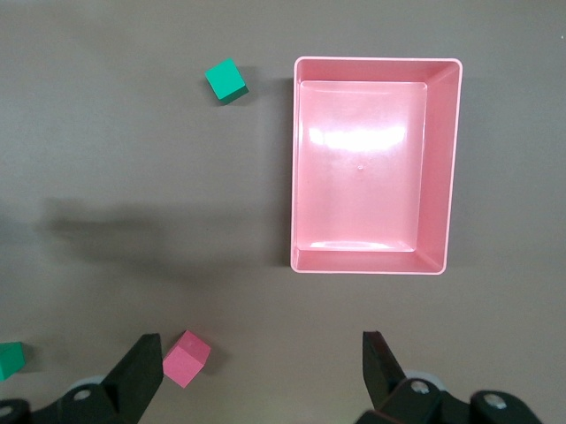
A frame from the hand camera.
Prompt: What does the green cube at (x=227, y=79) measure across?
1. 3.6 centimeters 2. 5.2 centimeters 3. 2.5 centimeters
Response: 2

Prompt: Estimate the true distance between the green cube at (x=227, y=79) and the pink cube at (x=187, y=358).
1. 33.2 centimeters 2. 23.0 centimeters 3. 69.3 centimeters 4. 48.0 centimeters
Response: 4

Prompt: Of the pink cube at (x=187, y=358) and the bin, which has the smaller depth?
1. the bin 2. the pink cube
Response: 1

